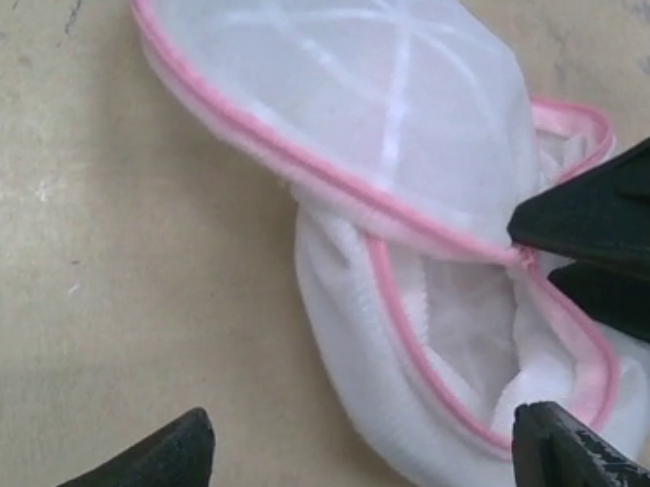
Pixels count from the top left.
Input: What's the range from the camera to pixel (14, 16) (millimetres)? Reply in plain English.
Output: The distance between the camera and pixel (14, 16) comes out to 236 mm.
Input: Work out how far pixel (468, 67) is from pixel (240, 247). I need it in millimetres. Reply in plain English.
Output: The estimated distance from pixel (240, 247) to pixel (468, 67) is 92 mm.
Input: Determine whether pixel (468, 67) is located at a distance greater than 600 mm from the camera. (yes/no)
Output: No
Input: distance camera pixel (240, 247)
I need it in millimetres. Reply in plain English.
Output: From the lens, pixel (240, 247) is about 243 mm away.
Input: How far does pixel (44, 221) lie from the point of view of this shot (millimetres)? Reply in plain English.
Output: Pixel (44, 221) sits 219 mm from the camera.
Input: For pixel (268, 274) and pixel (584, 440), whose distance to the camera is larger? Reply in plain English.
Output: Between pixel (268, 274) and pixel (584, 440), the greater distance from the camera belongs to pixel (268, 274).
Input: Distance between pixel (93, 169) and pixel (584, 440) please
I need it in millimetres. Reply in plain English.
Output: Between pixel (93, 169) and pixel (584, 440), the distance is 166 mm.
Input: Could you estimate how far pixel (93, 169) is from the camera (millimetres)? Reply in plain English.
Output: The z-distance from the camera to pixel (93, 169) is 230 mm.
